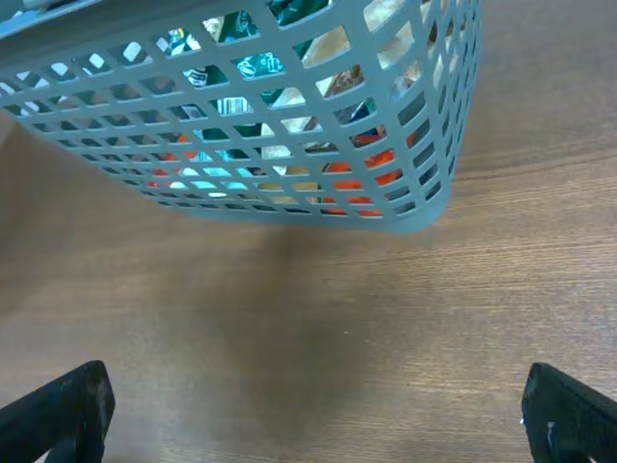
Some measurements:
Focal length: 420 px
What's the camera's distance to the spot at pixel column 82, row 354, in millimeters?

Roughly 482 mm from the viewpoint.

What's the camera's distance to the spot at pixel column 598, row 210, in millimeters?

Roughly 303 mm from the viewpoint.

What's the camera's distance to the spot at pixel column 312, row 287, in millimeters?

Roughly 385 mm from the viewpoint.

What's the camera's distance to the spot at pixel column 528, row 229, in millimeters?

Roughly 319 mm from the viewpoint.

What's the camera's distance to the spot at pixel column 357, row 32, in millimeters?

Roughly 182 mm from the viewpoint.

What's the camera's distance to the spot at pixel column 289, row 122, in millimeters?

Roughly 253 mm from the viewpoint.

